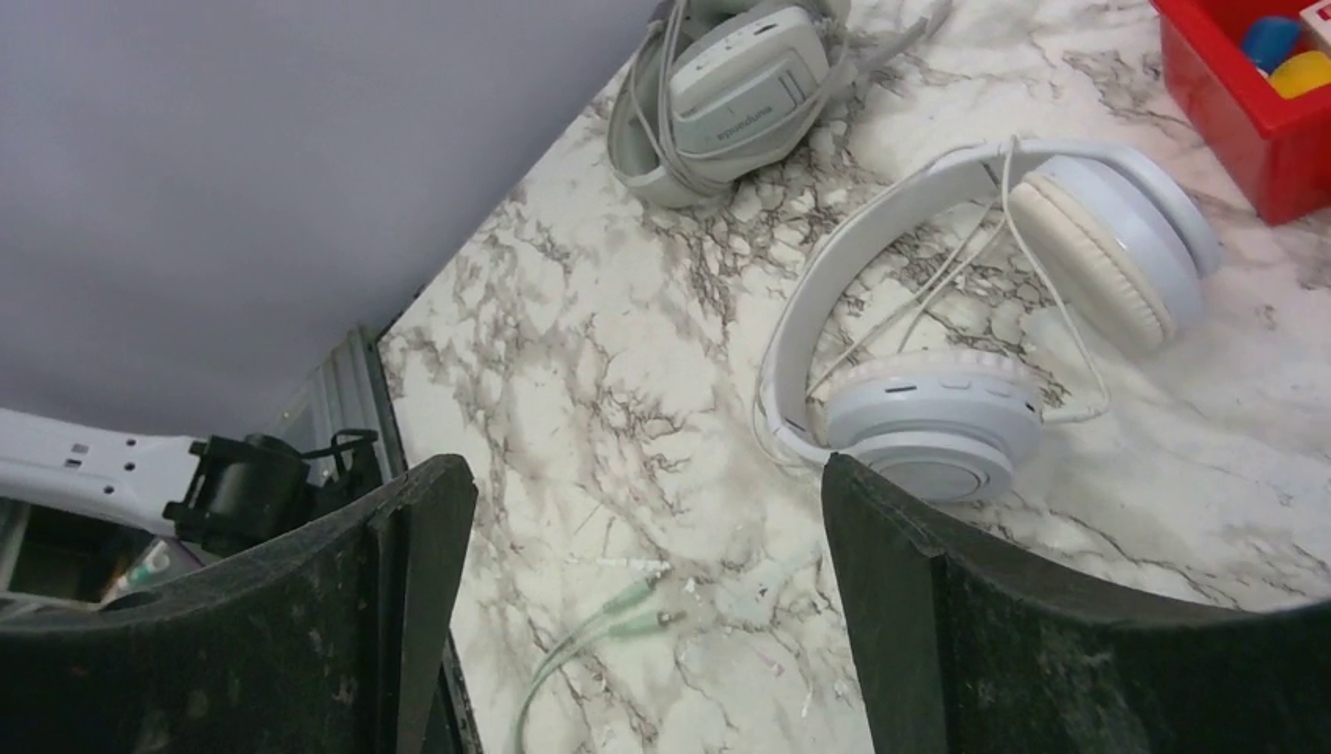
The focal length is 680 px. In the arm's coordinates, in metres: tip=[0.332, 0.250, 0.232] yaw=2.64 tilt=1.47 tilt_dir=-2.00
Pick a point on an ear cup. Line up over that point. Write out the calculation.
Ear cup: pixel (1107, 244)
Spot straight below the gripper: (931, 645)
Error right in the image: about 0.115 m
Error up in the image: about 0.118 m
Image right, in the arm's axes = (cos(yaw), sin(yaw)) = (cos(2.64), sin(2.64)) = (-0.877, 0.481)
Image up, in the arm's axes = (-sin(yaw), cos(yaw)) = (-0.481, -0.877)
Move = error right * image right + error up * image up = 0.115 * (-0.877, 0.481) + 0.118 * (-0.481, -0.877) = (-0.158, -0.048) m
Goal = tip + move = (0.332, 0.250) + (-0.158, -0.048) = (0.174, 0.202) m
Length of the move = sqrt((-0.158)^2 + (-0.048)^2) = 0.165 m
Lined up already (within 0.02 m)? 0.165 >= 0.02, so no
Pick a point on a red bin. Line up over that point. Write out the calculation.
Red bin: pixel (1264, 132)
Spot straight below the gripper: (931, 645)
Error right in the image: about 0.170 m
Error up in the image: about 0.138 m
Image right, in the arm's axes = (cos(yaw), sin(yaw)) = (cos(2.64), sin(2.64)) = (-0.877, 0.481)
Image up, in the arm's axes = (-sin(yaw), cos(yaw)) = (-0.481, -0.877)
Move = error right * image right + error up * image up = 0.170 * (-0.877, 0.481) + 0.138 * (-0.481, -0.877) = (-0.215, -0.039) m
Goal = tip + move = (0.332, 0.250) + (-0.215, -0.039) = (0.117, 0.211) m
Length of the move = sqrt((-0.215)^2 + (-0.039)^2) = 0.219 m
Lined up already (within 0.02 m)? 0.219 >= 0.02, so no
